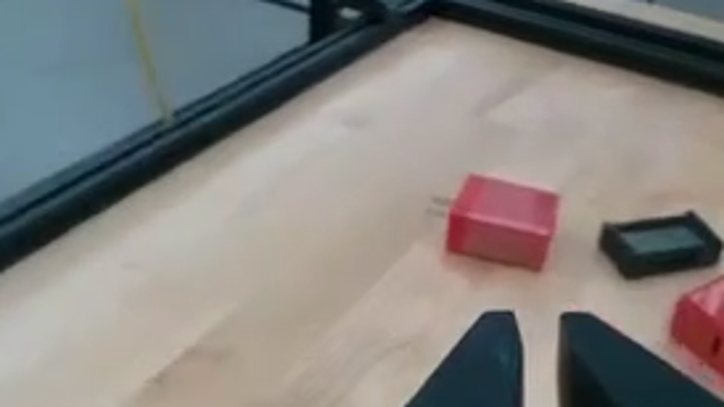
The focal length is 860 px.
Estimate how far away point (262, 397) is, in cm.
37.1
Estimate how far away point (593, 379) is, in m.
0.087
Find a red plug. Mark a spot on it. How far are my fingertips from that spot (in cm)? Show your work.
Where the fingertips would meet: at (535, 341), depth: about 11.0 cm
Red plug: at (506, 212), depth: about 46.8 cm
Ahead = object depth - fingertip depth = 46.8 - 11.0 = 35.8 cm
Right of the fingertips: about 1.7 cm
Down from the fingertips: about -0.7 cm
Total distance = sqrt(ahead^2 + right^2 + down^2) = sqrt(35.8^2 + 1.7^2 + (-0.7)^2) = 35.8 cm
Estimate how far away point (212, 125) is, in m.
0.546
